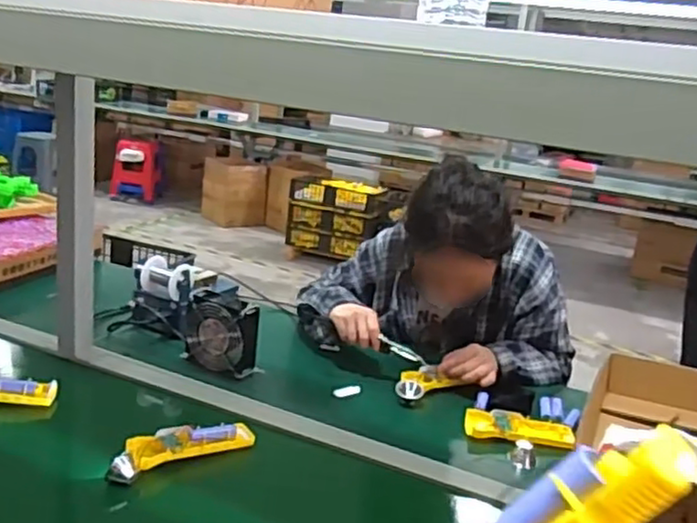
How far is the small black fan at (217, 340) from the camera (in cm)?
111.6
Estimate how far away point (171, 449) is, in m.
0.862
